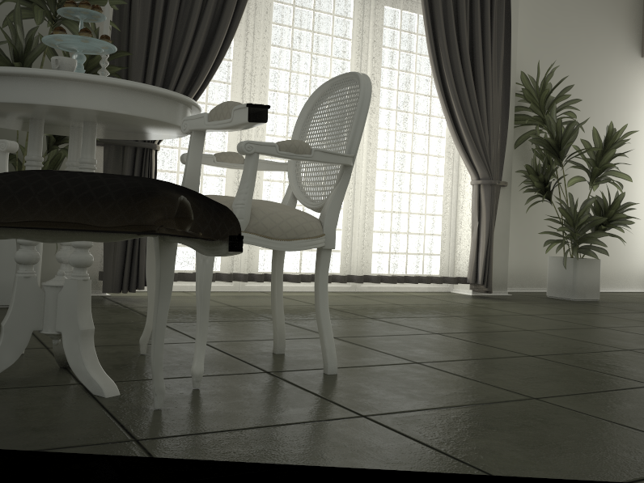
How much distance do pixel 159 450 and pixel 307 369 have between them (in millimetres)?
983

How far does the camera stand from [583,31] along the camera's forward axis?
23.0ft

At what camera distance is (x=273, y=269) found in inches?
106

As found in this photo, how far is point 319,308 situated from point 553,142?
407 cm

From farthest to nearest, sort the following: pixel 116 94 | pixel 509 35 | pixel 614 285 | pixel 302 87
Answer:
pixel 614 285 → pixel 509 35 → pixel 302 87 → pixel 116 94

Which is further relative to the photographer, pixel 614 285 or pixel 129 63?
pixel 614 285

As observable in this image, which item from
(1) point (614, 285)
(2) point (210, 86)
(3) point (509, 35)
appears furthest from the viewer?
(1) point (614, 285)

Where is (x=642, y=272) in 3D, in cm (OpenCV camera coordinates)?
(342, 33, 755)

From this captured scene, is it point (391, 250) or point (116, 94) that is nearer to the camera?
point (116, 94)

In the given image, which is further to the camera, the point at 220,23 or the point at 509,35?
the point at 509,35

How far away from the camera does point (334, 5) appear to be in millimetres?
5205

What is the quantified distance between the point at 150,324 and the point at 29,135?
2.72 ft

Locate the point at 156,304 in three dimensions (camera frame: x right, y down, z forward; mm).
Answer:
(-416, 158, 1822)

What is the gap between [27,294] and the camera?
2034 millimetres

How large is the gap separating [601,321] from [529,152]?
8.65ft

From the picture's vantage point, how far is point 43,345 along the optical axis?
2682 mm

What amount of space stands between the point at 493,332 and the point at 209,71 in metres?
2.36

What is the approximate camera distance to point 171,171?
4615 millimetres

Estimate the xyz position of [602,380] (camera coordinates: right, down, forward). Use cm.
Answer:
(98, 49, 251)

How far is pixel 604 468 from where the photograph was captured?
1528 millimetres

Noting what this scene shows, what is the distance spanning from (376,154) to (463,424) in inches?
149

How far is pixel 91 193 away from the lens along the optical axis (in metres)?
1.71

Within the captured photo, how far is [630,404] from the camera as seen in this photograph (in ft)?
7.04
